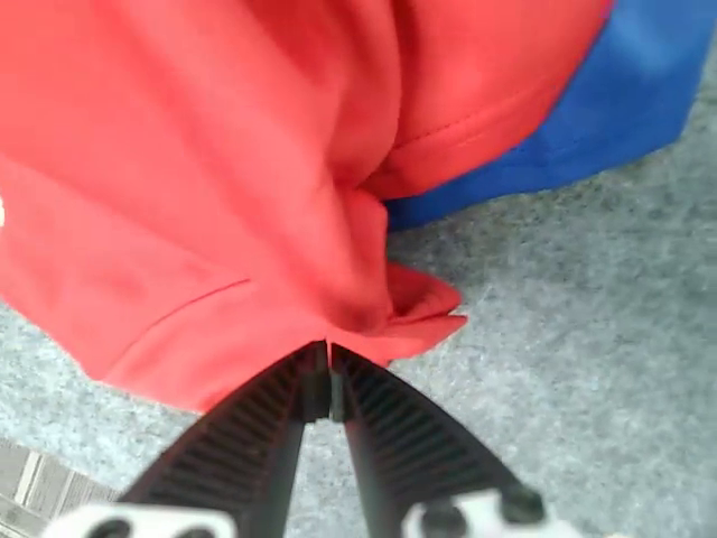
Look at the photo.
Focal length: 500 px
How far does the camera sit from the blue shirt located at x=627, y=102? In millimetres, please.

134

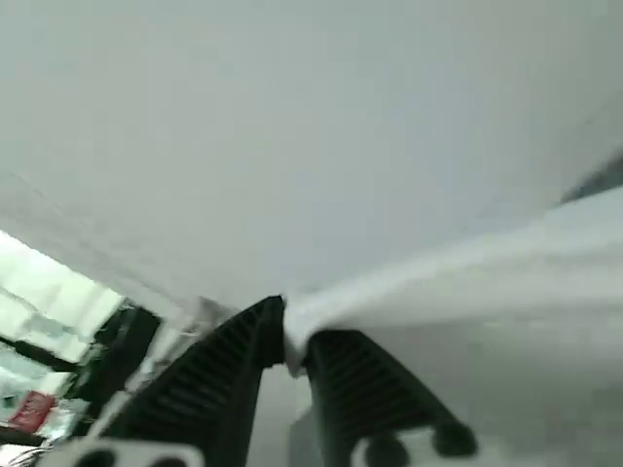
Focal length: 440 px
How far does the camera sit from pixel x=28, y=291? In millimetres, please.

3350

